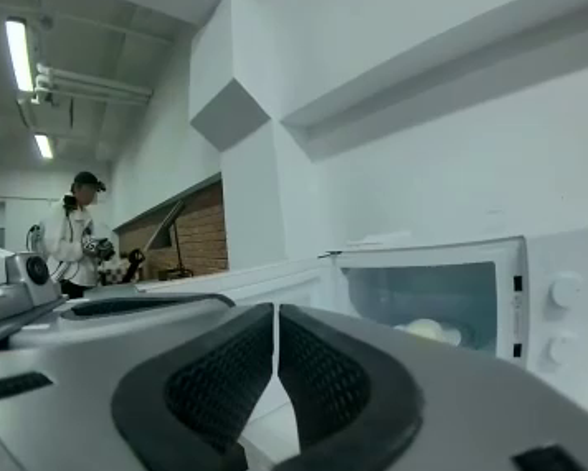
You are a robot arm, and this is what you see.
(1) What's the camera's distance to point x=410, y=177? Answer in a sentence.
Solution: Relative to the camera, point x=410, y=177 sits at a depth of 71.4 cm.
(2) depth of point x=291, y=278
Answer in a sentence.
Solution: In camera coordinates, point x=291, y=278 has a depth of 45.0 cm.
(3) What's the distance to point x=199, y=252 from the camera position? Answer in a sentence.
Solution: Looking through the camera, point x=199, y=252 is about 183.2 cm away.
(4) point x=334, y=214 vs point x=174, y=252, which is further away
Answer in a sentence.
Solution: Depth comparison of point x=334, y=214 and point x=174, y=252: the farther is point x=174, y=252.
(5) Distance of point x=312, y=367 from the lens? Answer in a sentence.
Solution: Point x=312, y=367 has a depth from the camera of 9.5 cm.
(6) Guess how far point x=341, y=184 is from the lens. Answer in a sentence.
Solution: In this image, the depth of point x=341, y=184 is roughly 89.6 cm.
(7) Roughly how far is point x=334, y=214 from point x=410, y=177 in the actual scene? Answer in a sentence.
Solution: The actual distance between point x=334, y=214 and point x=410, y=177 is close to 31.2 cm.
